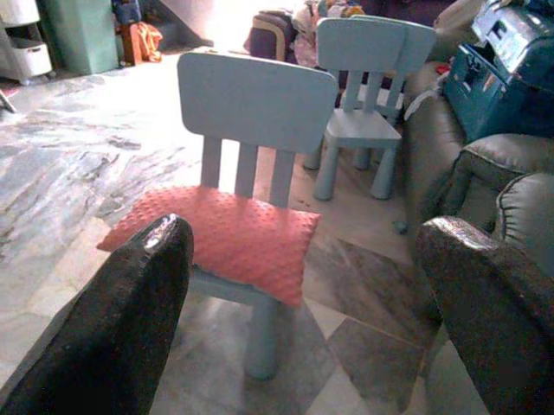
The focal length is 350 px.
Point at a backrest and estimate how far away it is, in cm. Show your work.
Location: (251, 101)
Endpoints: (182, 109), (318, 143)
Apparent span = sqrt((318 - 182)**2 + (143 - 109)**2) = 140 px
Physical span ~ 33.5 cm
Distance from the camera = focal length * physical span / apparent span = 350 * 33.5 / 140 = 83.8 cm
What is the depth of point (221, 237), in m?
0.701
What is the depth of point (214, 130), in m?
0.849
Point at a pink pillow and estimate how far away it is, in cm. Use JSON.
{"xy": [251, 241], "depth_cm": 69.8}
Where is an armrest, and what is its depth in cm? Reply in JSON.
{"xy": [493, 294], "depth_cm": 7.0}
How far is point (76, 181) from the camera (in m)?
1.452
